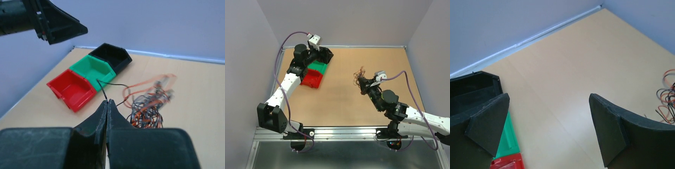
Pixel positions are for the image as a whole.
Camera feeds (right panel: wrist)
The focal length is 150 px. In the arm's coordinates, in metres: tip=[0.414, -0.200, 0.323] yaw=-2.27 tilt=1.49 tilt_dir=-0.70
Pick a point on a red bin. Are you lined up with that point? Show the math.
Red bin: at (508, 163)
Where the gripper would land, going straight down: (544, 149)
Error right in the picture ≈ -0.084 m
Error up in the picture ≈ -0.038 m
Picture right, in the arm's axes = (cos(yaw), sin(yaw)) = (cos(-2.27), sin(-2.27)) = (-0.644, -0.765)
Picture up, in the arm's axes = (-sin(yaw), cos(yaw)) = (0.765, -0.644)
Move = error right × picture right + error up × picture up = -0.084 × (-0.644, -0.765) + (-0.038) × (0.765, -0.644) = (0.025, 0.089) m
Goal = tip + move = (0.414, -0.200) + (0.025, 0.089) = (0.439, -0.111) m
Length of the move = √(0.025² + 0.089²) = 0.092 m
Lined up (within 0.02 m)? 0.092 ≥ 0.02, so no
